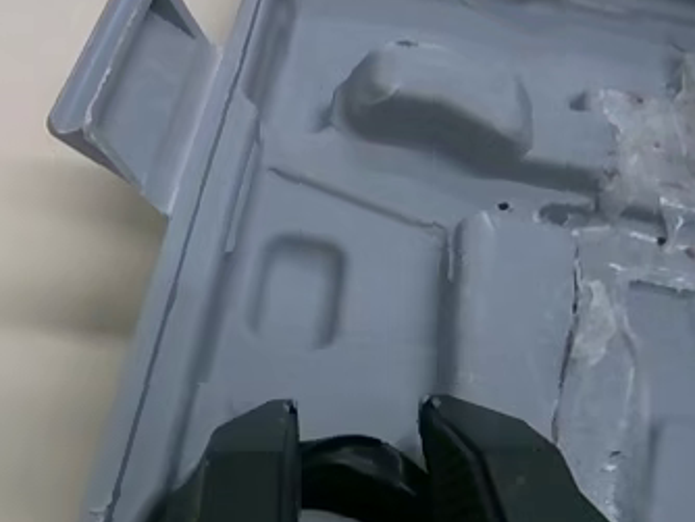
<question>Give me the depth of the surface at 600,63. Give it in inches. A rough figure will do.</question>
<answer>7 inches</answer>
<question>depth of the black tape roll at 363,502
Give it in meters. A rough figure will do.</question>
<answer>0.10 meters</answer>
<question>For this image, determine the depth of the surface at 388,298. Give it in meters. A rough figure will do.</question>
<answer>0.13 meters</answer>
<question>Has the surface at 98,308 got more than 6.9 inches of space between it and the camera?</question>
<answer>No</answer>
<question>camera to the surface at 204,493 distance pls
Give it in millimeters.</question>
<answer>74 millimeters</answer>
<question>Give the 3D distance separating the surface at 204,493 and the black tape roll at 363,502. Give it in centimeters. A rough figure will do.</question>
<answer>3 centimeters</answer>
